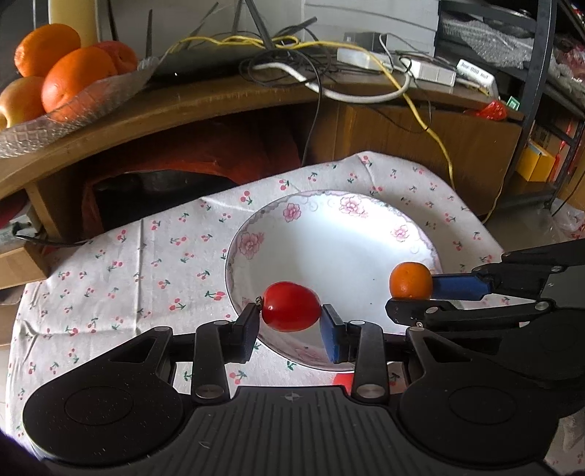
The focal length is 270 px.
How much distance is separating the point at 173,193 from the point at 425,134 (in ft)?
1.212

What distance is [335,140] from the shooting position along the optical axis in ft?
1.167

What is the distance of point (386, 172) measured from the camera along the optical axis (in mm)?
320

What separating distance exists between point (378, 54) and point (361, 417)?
0.495 m

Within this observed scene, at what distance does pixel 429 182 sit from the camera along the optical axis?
324mm

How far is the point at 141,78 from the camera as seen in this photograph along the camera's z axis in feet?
0.688

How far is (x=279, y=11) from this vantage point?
0.451m

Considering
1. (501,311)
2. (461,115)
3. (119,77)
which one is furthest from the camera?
(461,115)

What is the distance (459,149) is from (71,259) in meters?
0.586

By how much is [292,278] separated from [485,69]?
0.673m

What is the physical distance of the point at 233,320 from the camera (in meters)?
0.214

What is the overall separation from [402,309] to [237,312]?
109mm

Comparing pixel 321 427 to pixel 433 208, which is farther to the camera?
pixel 433 208

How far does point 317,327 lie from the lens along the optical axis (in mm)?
200

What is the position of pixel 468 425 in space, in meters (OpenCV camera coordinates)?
(0.039, 0.039, 0.041)

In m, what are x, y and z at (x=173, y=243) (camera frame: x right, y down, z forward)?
(-0.124, -0.004, 0.271)

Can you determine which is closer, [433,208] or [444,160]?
[433,208]

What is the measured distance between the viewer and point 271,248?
248 mm

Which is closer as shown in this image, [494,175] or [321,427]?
[321,427]

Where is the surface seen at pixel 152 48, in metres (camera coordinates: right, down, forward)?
(-0.263, -0.376, 0.366)

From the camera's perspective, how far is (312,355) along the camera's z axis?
6.76 inches

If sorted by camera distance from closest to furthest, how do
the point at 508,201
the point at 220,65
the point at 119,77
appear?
the point at 119,77 < the point at 220,65 < the point at 508,201

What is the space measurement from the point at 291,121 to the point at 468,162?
1.106 feet
